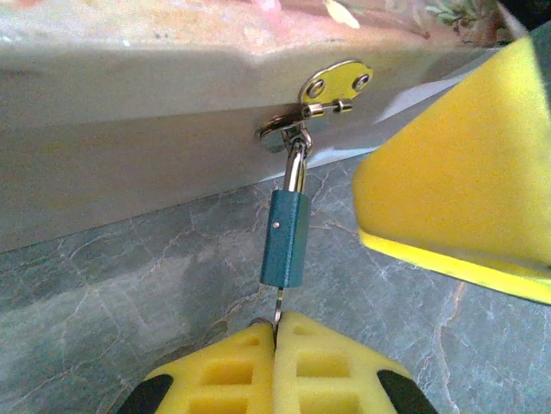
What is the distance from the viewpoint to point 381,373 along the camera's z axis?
6.3 cm

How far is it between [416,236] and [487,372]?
0.538ft

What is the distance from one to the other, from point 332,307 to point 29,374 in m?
0.11

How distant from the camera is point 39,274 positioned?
0.10 m

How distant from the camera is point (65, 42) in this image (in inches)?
1.69

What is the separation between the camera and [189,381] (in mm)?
62

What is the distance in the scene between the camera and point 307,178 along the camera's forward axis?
0.548 feet

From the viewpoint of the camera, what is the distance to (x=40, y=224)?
92mm

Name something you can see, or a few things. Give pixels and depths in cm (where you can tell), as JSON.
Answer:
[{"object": "padlock", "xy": [285, 238], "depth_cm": 8.9}, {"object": "key", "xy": [278, 305]}]

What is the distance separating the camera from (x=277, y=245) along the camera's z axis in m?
0.09

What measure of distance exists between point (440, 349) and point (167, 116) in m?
0.17

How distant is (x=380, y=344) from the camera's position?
5.93 inches

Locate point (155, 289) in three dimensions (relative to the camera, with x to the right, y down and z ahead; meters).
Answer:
(-0.040, 0.028, 0.118)

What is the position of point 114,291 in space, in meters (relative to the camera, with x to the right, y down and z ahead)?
(-0.052, 0.028, 0.112)

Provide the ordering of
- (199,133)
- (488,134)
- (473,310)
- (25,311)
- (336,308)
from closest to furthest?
(488,134) < (199,133) < (25,311) < (336,308) < (473,310)

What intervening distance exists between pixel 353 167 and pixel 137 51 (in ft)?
0.49

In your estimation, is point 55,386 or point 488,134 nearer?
point 488,134

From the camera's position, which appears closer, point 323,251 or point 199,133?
point 199,133
